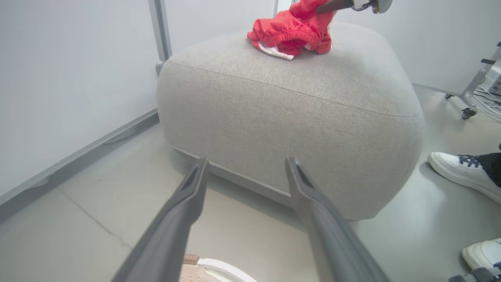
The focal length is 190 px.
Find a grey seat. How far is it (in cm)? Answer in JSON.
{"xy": [293, 118], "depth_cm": 32.0}
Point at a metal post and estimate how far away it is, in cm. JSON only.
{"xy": [160, 31], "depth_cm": 65.8}
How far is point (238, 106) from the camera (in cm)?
35.2
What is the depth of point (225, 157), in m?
0.436
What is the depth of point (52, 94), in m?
0.439
